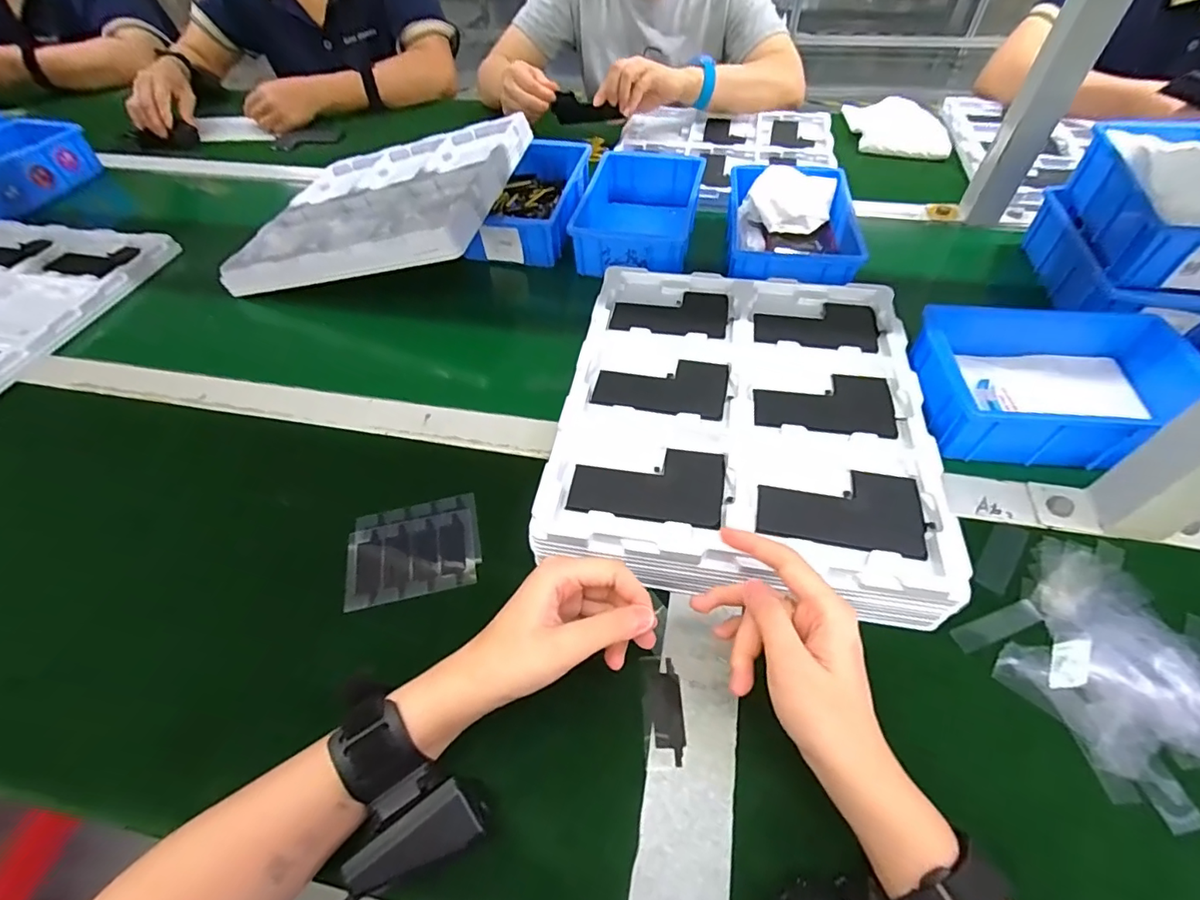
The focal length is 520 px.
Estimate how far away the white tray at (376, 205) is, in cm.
62.8
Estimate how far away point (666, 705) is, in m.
0.32
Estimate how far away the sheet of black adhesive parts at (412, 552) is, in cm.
39.8
